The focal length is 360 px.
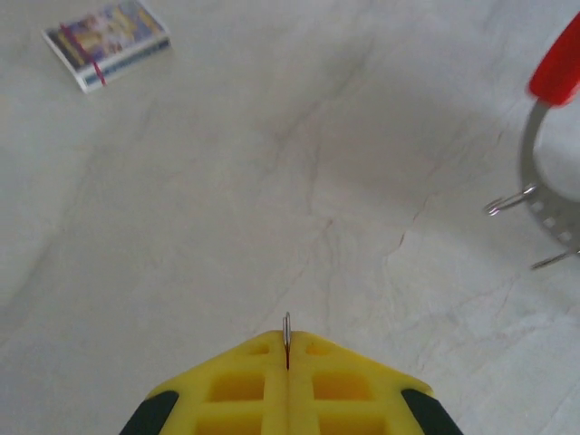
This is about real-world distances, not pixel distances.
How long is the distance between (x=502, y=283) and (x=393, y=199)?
0.098 m

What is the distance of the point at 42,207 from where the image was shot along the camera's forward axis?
0.253 metres

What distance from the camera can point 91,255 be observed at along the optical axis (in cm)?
24.3

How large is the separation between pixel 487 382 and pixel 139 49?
1.186 ft

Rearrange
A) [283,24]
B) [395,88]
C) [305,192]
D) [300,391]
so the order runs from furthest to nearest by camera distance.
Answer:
1. [283,24]
2. [395,88]
3. [305,192]
4. [300,391]

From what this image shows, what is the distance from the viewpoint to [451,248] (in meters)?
0.264

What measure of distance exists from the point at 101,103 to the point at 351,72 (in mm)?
218

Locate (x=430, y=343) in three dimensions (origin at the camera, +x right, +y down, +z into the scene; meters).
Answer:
(0.097, 0.083, 0.236)

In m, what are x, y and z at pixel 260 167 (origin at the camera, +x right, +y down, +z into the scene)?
(-0.019, -0.040, 0.279)

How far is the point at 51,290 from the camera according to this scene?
232 mm

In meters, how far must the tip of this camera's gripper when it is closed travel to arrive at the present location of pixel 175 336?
0.156

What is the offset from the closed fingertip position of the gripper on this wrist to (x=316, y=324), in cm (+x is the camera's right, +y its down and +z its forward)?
(2.0, 3.5, 14.3)

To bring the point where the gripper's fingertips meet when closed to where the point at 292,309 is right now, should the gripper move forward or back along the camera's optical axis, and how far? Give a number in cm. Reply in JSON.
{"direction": "forward", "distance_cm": 14.5}

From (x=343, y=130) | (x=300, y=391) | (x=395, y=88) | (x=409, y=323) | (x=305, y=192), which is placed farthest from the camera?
(x=395, y=88)

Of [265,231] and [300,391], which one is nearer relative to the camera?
[300,391]

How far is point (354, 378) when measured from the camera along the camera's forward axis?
0.232ft

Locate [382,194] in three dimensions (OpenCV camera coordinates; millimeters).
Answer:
(76, -19, 277)

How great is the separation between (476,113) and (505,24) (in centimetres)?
13.3

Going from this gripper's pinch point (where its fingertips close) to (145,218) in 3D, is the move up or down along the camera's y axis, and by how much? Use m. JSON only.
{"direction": "up", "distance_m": 0.035}

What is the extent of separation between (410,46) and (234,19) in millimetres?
172

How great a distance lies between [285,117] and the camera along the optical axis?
300 mm

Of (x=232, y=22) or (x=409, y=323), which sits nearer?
(x=409, y=323)

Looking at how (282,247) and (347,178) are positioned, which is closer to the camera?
(282,247)

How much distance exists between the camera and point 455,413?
220 millimetres

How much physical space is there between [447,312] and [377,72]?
0.217 meters

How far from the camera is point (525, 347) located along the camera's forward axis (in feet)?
0.785

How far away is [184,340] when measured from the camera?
22.6 cm
